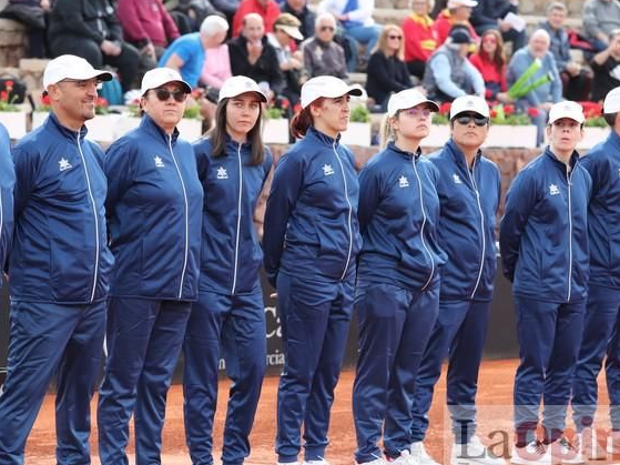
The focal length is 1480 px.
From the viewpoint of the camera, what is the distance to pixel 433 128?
16056 millimetres

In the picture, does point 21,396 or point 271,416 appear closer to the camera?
point 21,396

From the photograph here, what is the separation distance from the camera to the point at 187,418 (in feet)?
27.6

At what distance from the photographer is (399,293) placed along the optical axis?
29.2 ft

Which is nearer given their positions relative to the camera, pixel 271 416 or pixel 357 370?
pixel 357 370

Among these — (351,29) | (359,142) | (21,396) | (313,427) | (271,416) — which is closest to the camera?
(21,396)

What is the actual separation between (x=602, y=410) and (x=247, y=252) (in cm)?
435

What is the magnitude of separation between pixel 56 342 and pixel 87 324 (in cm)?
23

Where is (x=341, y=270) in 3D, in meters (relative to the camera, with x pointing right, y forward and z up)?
(0.18, 8.65, -0.22)

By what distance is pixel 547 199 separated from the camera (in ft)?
31.6

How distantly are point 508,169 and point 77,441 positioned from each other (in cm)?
985

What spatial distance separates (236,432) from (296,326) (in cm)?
70

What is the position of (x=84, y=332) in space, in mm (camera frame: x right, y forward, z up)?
(-1164, 7660, -516)

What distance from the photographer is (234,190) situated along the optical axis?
332 inches

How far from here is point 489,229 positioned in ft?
31.4

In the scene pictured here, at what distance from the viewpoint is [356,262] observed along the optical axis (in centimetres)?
905

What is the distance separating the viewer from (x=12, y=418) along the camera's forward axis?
7.45 metres

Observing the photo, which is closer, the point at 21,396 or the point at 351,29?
the point at 21,396

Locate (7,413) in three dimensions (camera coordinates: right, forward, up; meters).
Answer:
(-1.52, 7.46, -0.91)

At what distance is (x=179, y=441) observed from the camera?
10427 mm

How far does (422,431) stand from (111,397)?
238cm

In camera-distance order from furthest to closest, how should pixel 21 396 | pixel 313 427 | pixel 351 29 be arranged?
pixel 351 29 → pixel 313 427 → pixel 21 396

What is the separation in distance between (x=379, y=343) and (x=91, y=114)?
2.33m
